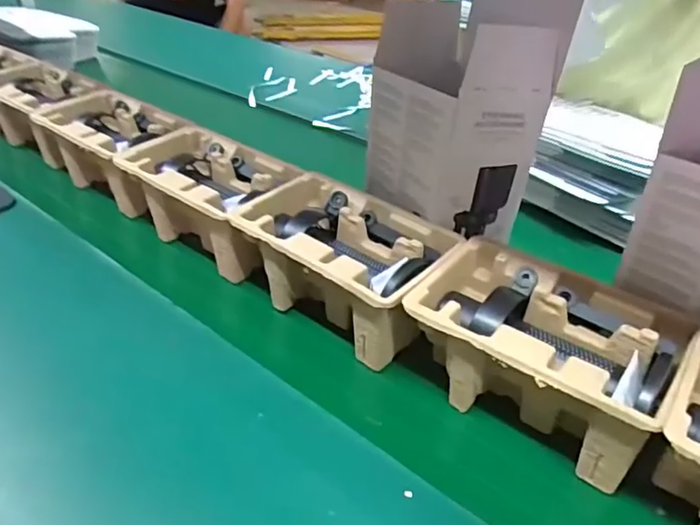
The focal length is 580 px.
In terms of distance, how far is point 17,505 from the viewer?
0.458m

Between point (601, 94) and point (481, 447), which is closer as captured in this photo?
point (481, 447)

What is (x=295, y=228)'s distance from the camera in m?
0.644

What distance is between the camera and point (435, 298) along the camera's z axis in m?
0.550

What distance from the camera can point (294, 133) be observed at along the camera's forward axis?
116.4 cm

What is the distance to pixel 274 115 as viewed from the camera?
1.185m

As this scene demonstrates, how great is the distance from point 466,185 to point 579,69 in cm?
55.3

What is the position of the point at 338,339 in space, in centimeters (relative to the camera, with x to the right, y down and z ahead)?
(-1.3, 8.7, 65.0)

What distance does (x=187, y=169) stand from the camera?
2.529 feet

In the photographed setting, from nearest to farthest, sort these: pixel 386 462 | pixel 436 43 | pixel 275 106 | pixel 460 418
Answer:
pixel 386 462 → pixel 460 418 → pixel 436 43 → pixel 275 106

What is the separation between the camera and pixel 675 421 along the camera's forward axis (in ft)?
1.355

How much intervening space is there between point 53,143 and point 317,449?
0.652 m

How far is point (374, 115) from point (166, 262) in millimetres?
351

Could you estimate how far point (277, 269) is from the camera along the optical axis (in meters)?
0.634

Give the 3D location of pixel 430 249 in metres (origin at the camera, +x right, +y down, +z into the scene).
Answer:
(0.084, -0.013, 0.607)

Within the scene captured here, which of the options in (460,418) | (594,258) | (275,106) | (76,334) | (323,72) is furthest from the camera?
(323,72)

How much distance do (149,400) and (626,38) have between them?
3.066 feet

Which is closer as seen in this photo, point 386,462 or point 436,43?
point 386,462

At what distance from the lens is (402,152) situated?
0.666 meters

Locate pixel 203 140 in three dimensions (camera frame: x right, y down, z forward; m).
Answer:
(-0.202, -0.169, 0.799)

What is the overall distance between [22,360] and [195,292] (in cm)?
23.0

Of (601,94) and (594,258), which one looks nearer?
(594,258)

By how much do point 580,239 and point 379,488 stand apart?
0.512m
